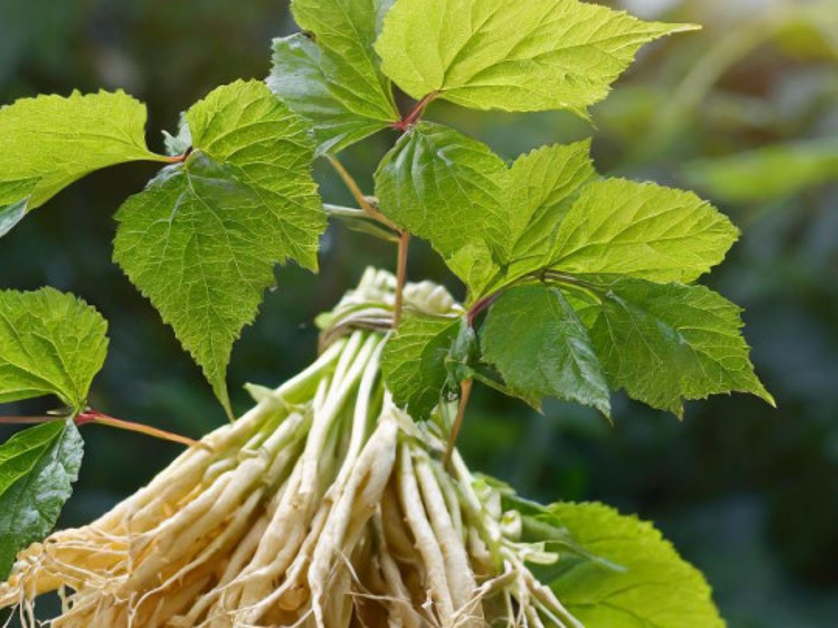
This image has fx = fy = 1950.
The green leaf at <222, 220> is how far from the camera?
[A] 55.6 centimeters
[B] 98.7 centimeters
[A]

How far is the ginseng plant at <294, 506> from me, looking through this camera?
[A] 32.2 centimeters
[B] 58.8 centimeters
[B]

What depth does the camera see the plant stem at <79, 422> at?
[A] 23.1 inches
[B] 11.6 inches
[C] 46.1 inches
[A]

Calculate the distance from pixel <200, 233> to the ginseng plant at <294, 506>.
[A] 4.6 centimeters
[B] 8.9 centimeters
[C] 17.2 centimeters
[B]

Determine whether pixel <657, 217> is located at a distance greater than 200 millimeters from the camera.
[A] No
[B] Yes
[B]

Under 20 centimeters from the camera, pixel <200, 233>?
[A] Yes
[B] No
[B]

